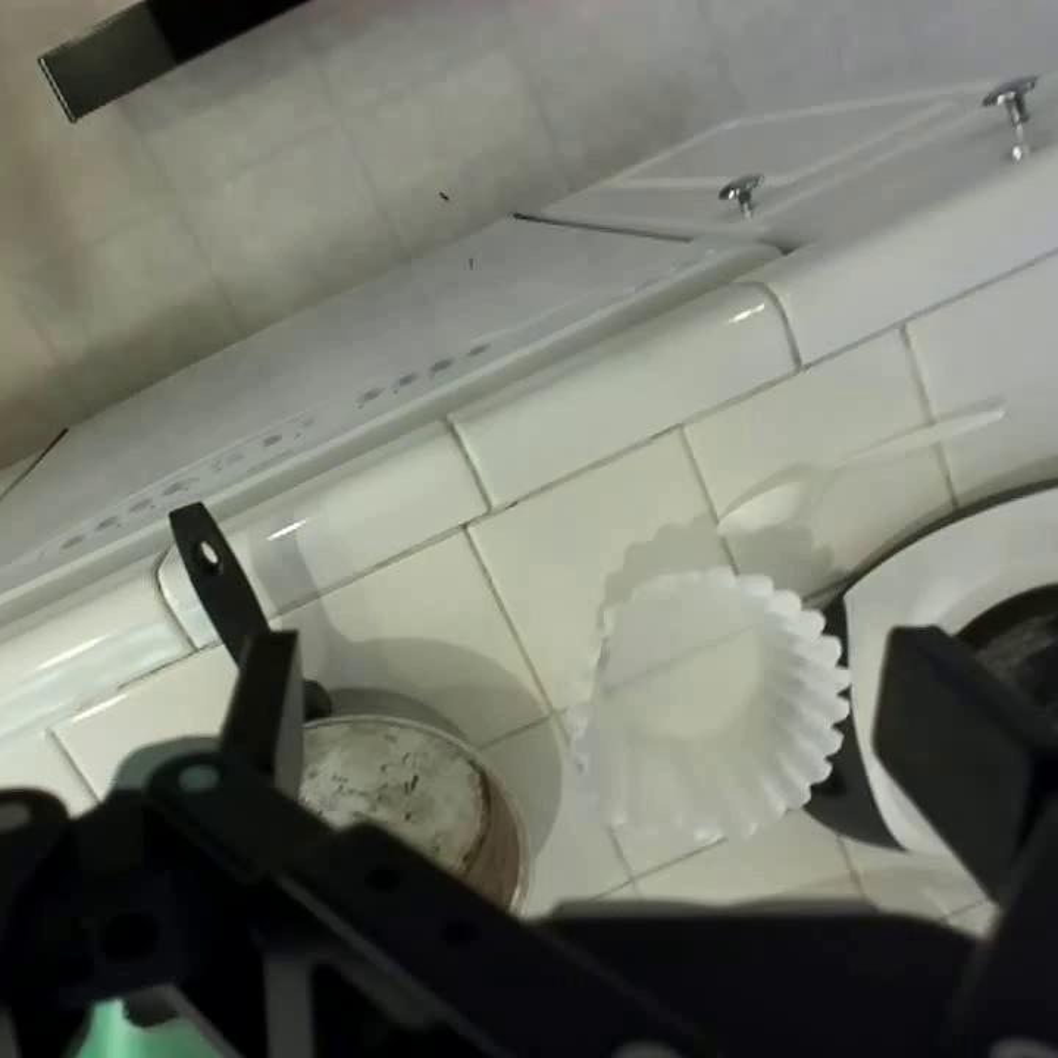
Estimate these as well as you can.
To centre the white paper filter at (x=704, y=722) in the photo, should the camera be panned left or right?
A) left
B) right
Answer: B
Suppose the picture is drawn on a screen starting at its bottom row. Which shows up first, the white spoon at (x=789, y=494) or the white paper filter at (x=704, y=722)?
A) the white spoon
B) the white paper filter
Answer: B
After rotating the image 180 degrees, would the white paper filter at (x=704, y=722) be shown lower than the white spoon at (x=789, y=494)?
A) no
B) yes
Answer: A
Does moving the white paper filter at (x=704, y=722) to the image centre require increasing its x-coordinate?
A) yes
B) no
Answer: B
